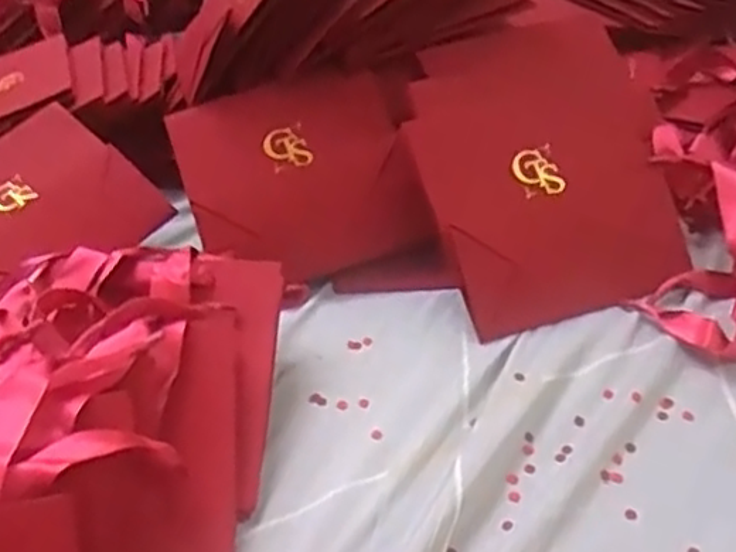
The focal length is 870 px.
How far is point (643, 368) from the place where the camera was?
1.535 feet

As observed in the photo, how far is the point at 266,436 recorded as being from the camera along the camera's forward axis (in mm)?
429

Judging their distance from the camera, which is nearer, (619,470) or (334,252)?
(619,470)

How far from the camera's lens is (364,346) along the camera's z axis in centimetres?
49.5

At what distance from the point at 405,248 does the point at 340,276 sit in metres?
0.04

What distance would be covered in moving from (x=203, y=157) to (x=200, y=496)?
0.25 meters

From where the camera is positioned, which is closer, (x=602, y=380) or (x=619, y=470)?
(x=619, y=470)

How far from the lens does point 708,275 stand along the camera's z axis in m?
0.53

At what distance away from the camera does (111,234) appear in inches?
21.88

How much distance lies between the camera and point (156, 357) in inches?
15.88

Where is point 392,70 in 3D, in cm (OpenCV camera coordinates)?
(1.6, -13.7, 57.9)

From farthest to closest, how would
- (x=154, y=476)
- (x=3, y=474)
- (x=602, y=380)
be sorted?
1. (x=602, y=380)
2. (x=154, y=476)
3. (x=3, y=474)

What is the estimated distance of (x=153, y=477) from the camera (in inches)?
14.22

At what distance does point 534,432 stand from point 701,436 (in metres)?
0.08

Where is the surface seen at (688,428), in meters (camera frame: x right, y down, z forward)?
(0.157, 0.075, 0.436)

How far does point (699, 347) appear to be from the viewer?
1.546 feet

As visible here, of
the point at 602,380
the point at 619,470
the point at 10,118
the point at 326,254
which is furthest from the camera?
the point at 10,118

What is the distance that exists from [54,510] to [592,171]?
370mm

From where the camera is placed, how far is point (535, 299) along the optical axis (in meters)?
0.50

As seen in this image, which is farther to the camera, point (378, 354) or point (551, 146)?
point (551, 146)

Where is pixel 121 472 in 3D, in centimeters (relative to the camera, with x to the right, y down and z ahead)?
(-9.9, 7.9, 34.2)

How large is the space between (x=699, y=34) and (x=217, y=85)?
435 mm

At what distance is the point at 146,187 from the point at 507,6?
0.921ft
